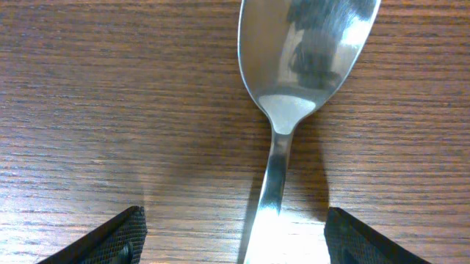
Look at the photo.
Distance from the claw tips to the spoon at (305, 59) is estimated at 65 mm.
